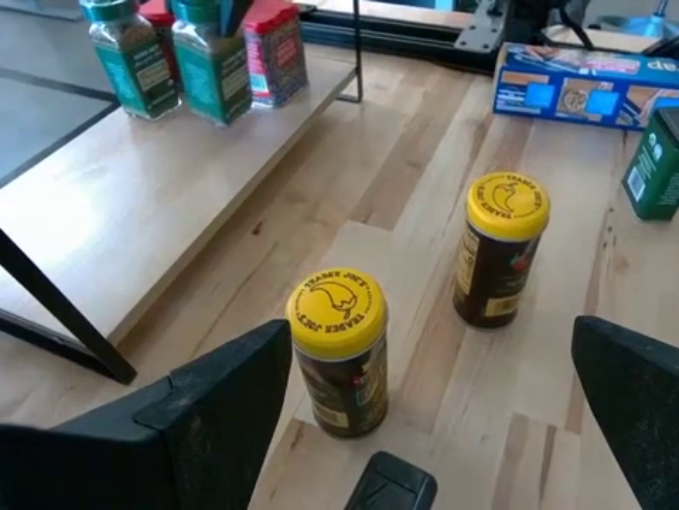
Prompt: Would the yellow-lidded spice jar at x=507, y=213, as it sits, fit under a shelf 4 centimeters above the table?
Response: no

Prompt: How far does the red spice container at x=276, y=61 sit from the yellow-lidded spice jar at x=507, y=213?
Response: 29.6 centimeters

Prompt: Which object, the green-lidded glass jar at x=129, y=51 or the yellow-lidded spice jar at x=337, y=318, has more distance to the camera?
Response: the green-lidded glass jar

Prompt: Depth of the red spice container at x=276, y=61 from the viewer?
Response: 43.8 centimeters

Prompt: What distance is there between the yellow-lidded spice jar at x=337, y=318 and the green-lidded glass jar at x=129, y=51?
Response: 34.3 centimeters

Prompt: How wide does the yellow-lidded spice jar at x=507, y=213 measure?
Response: 4.6 centimeters

